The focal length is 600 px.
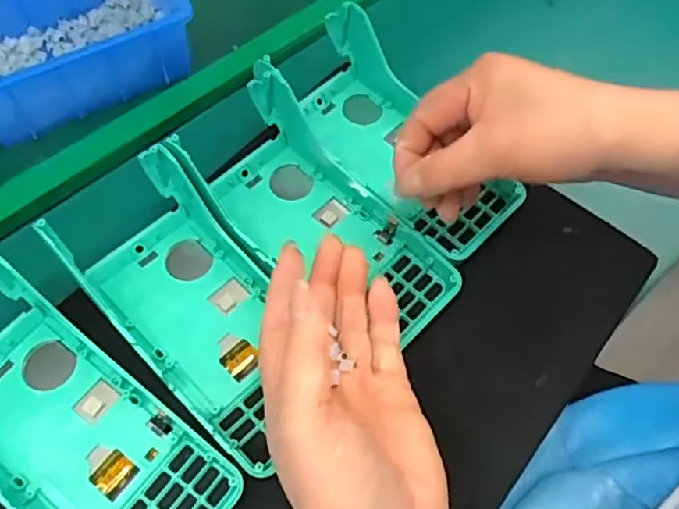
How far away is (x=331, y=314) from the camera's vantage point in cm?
29.6

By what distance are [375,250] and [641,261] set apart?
0.164 metres

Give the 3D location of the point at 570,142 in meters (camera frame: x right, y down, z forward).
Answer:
(0.105, -0.051, 0.275)

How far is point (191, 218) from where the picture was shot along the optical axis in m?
0.357

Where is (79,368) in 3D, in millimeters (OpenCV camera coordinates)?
(-136, 60, 316)

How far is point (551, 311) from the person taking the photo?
1.171 feet

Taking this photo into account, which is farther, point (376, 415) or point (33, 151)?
point (33, 151)

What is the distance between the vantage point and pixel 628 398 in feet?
1.357

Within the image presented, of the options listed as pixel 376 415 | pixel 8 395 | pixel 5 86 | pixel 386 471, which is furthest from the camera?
pixel 5 86

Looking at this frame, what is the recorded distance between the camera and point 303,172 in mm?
387

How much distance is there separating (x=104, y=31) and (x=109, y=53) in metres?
0.062

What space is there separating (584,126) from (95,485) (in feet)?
0.930

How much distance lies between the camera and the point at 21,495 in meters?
0.285

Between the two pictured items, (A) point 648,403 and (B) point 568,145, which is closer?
(B) point 568,145

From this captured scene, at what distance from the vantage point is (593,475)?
0.343 meters

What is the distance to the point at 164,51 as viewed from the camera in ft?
1.261

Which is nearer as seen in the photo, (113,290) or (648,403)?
(113,290)

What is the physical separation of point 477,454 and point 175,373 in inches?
6.50

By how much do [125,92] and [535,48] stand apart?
0.410m

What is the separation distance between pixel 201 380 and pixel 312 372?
0.105m

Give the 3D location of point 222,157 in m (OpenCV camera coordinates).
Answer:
(-0.077, -0.064, 0.400)

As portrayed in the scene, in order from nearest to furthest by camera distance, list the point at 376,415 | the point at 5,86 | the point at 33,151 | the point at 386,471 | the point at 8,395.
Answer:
the point at 386,471 < the point at 376,415 < the point at 8,395 < the point at 5,86 < the point at 33,151

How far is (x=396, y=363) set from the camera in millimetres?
287
